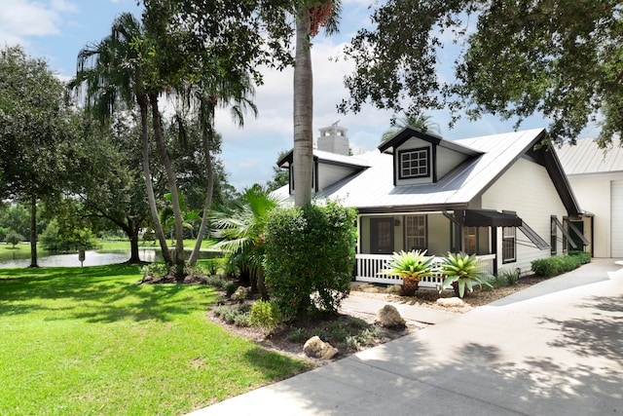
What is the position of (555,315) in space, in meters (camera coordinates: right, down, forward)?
(5.18, 2.28, 8.21)

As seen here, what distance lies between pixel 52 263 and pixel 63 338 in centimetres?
2725

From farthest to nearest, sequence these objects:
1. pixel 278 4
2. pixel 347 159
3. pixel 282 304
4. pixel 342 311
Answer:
1. pixel 347 159
2. pixel 342 311
3. pixel 282 304
4. pixel 278 4

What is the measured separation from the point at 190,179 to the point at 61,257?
1988 centimetres

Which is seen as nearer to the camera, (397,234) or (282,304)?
(282,304)

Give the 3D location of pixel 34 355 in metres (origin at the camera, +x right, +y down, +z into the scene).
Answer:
(-4.01, 2.13, 5.60)

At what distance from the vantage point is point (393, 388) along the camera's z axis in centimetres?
454

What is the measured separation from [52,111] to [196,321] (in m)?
11.9

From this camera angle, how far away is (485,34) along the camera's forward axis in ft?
24.8

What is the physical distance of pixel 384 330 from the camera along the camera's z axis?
274 inches

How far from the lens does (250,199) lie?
27.7ft

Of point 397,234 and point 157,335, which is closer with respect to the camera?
point 157,335

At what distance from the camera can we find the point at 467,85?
8656 mm

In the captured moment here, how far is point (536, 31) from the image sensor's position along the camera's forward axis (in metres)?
7.66

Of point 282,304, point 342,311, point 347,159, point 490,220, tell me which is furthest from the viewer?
point 347,159

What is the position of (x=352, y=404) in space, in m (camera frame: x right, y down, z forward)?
(0.44, 2.09, 4.10)

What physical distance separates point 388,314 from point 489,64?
224 inches

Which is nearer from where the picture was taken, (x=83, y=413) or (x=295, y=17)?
(x=83, y=413)

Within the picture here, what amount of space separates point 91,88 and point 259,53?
8.61 meters

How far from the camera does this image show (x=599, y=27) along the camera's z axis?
8.26 meters

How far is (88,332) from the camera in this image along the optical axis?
22.1 feet

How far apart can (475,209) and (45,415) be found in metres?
11.0

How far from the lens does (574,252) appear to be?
62.2 feet
